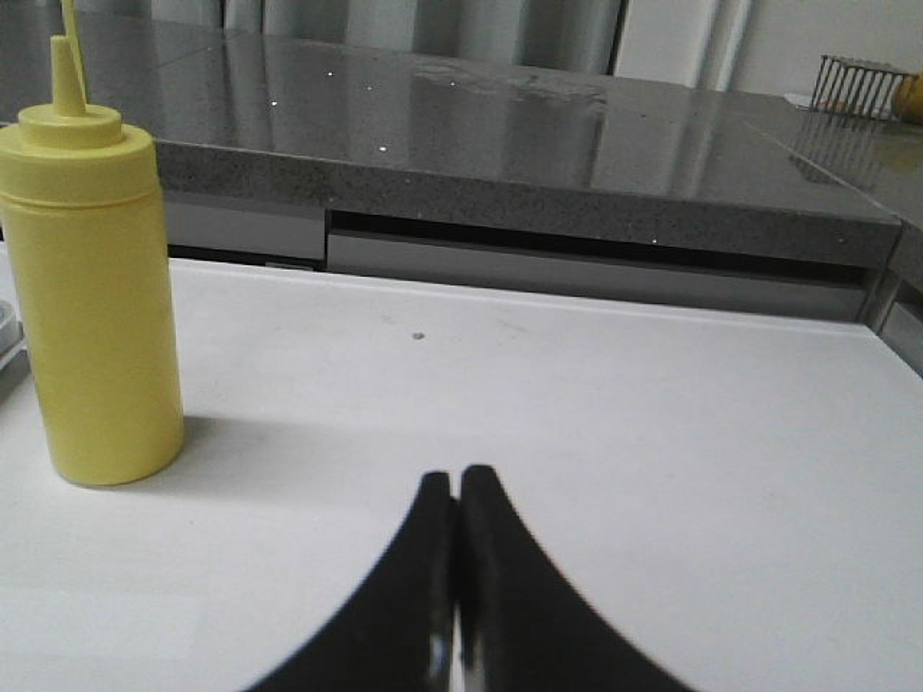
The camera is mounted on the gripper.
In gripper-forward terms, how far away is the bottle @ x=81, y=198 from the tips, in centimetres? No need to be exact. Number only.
18
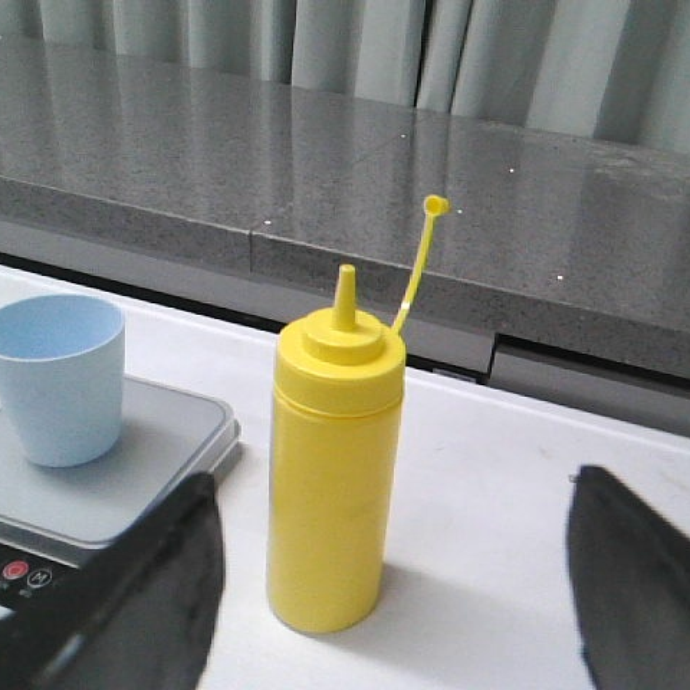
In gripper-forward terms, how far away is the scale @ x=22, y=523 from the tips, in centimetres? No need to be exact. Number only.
22
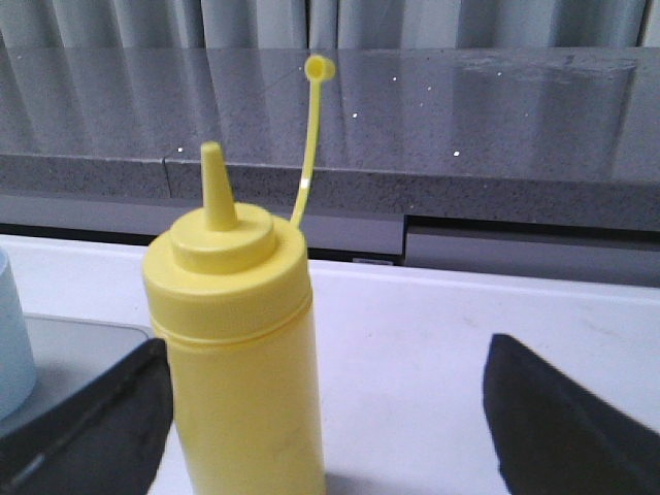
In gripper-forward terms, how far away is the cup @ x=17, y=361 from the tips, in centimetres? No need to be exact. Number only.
14
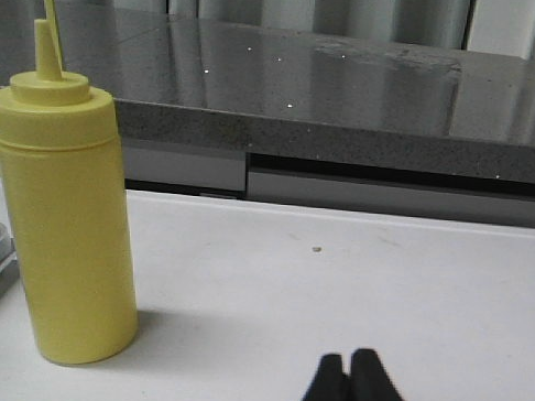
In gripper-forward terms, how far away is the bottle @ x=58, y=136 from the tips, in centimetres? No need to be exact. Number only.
18
